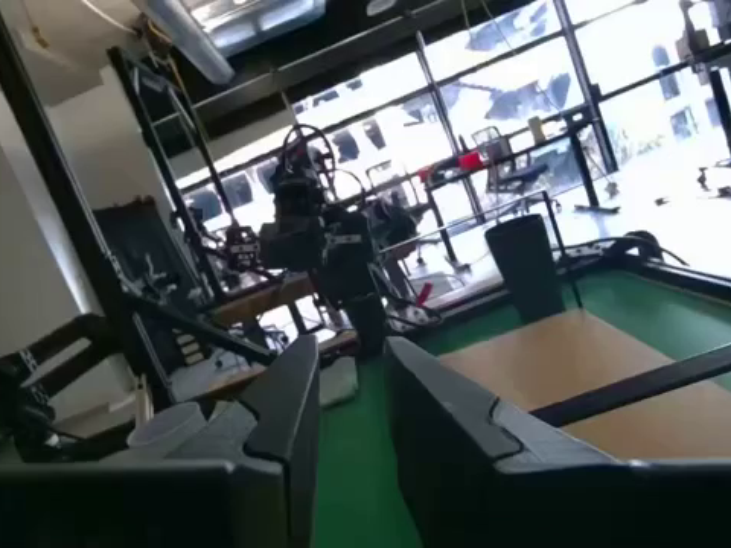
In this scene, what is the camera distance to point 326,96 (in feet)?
13.706

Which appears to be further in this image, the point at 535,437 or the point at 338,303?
the point at 338,303

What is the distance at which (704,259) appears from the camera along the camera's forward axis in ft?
9.191

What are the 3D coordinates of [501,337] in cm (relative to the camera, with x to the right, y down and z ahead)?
(14.8, 6.9, 56.2)

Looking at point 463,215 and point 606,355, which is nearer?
point 606,355

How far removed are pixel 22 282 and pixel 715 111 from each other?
5.303 m

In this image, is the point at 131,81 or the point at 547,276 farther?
the point at 131,81

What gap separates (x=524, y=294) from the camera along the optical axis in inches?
26.92

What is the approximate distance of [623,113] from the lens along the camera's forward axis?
405.9cm

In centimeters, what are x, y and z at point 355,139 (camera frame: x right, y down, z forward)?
(-9.3, -114.0, 421.2)

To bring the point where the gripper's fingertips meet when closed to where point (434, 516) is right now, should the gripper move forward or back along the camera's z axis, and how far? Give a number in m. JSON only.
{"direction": "back", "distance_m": 0.031}

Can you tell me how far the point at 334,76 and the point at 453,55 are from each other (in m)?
0.991

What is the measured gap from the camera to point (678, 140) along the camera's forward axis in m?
4.042

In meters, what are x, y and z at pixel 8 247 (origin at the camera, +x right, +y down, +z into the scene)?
(-2.656, -0.199, 3.434)

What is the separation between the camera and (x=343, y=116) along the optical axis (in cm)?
420.9

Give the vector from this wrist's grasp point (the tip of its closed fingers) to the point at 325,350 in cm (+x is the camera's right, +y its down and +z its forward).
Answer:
(-6.9, 10.9, 71.7)

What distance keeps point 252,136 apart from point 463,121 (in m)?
1.783

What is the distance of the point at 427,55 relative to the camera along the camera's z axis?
13.621 ft

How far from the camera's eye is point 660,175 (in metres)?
4.115

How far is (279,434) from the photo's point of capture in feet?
0.210

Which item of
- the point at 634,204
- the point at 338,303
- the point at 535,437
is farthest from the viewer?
the point at 634,204

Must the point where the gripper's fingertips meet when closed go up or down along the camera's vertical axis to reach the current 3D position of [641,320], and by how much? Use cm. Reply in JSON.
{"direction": "down", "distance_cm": 3.3}

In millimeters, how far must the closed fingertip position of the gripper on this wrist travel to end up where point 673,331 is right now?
531

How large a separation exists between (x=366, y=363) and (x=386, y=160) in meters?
3.662

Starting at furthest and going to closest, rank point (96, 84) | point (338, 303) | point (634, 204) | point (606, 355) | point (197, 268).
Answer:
point (634, 204) > point (96, 84) > point (197, 268) > point (338, 303) > point (606, 355)

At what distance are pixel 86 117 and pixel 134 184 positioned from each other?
665 millimetres
